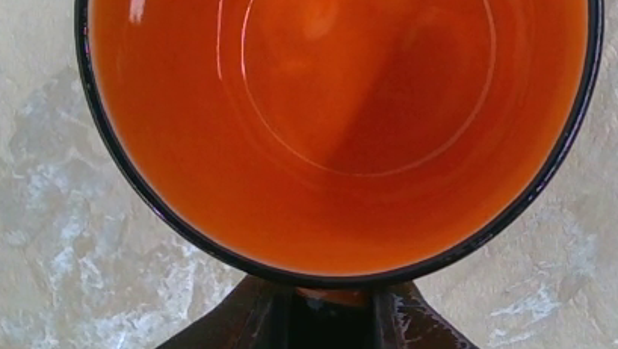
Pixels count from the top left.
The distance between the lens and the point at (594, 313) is 18.9cm.
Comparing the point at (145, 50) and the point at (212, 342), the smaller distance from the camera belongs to the point at (212, 342).
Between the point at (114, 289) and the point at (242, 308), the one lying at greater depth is the point at (114, 289).
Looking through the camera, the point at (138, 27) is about 12.7cm away.
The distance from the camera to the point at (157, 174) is 12.2cm.
